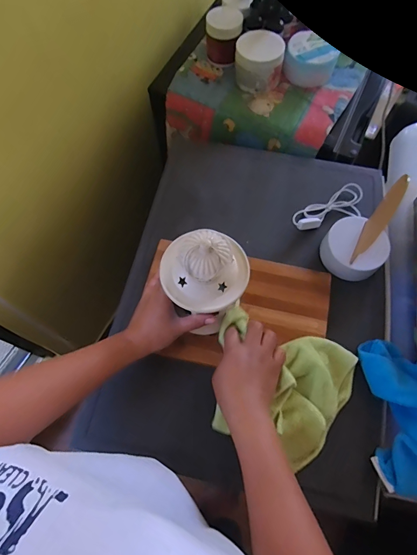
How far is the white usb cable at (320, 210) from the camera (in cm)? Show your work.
Endpoints: (292, 217), (362, 196)
Physical size ≈ 12.6 cm
Size in pixels = √((362 - 292)² + (217 - 196)²) = 73 px
Focal length ≈ 350 px
Depth = focal length × physical size / size in pixels = 350 × 12.6 / 73 = 60.4 cm
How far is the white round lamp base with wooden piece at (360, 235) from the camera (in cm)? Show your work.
Endpoints: (319, 249), (408, 187)
Physical size ≈ 16.5 cm
Size in pixels = √((408 - 319)² + (249 - 187)²) = 108 px
Depth = focal length × physical size / size in pixels = 350 × 16.5 / 108 = 53.5 cm
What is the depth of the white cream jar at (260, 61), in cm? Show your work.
Endpoints: (259, 29), (259, 93)
Physical size ≈ 12.2 cm
Size in pixels = 93 - 29 = 64 px
Depth = focal length × physical size / size in pixels = 350 × 12.2 / 64 = 66.7 cm
